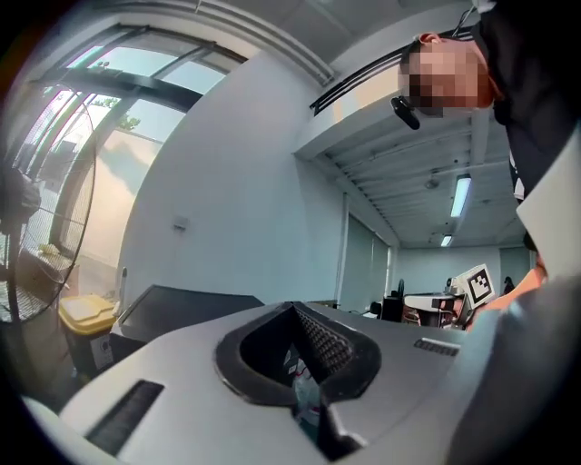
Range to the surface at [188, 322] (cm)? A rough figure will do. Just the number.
35
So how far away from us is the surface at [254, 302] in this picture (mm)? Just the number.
747
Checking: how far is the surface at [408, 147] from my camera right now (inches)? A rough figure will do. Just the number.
48
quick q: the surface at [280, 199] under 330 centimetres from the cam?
yes
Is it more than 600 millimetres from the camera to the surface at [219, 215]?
yes
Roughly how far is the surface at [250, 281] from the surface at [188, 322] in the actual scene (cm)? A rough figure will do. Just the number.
79
